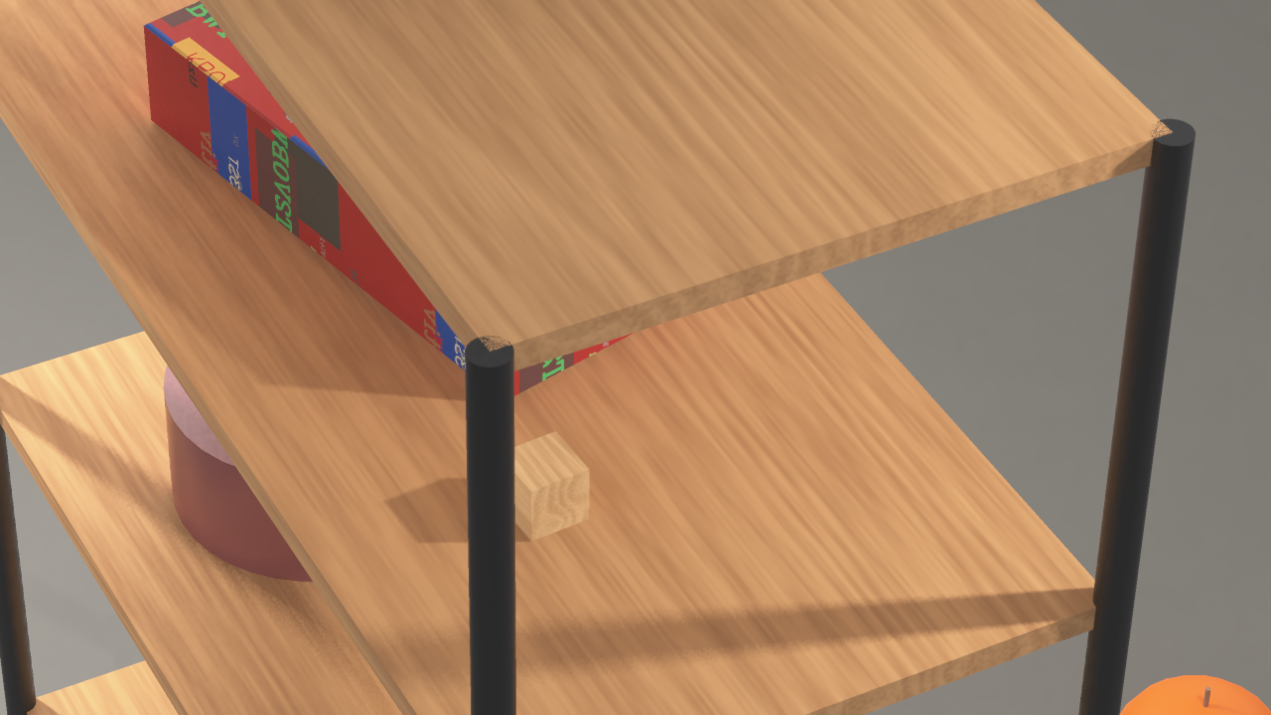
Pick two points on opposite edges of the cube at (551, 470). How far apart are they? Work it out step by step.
Physical span ~ 2.9 cm
Endpoints: (551, 433), (553, 532)
Apparent span = sqrt((553 - 551)**2 + (532 - 433)**2) = 99 px
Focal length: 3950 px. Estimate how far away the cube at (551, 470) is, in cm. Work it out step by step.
Distance from the camera = focal length * physical span / apparent span = 3950 * 2.9 / 99 = 115.7 cm
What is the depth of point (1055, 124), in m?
1.032
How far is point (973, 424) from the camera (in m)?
1.981
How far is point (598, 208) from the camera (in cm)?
100.2
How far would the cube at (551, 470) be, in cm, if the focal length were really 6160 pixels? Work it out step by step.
Distance from the camera = focal length * physical span / apparent span = 6160 * 2.9 / 99 = 180.4 cm
